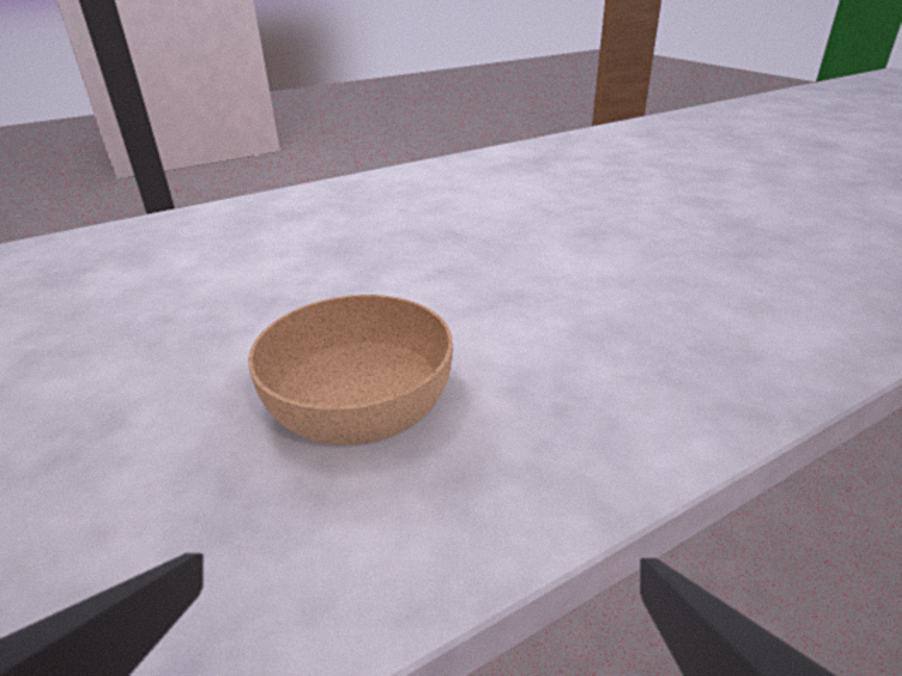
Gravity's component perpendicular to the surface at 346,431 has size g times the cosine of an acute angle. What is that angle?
76°.

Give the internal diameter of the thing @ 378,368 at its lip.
11.1 centimeters.

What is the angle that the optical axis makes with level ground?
34°.

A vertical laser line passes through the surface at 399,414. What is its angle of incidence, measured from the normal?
81°.

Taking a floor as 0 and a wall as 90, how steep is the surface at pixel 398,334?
65°.

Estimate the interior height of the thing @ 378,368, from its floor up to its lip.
3.1 centimeters.

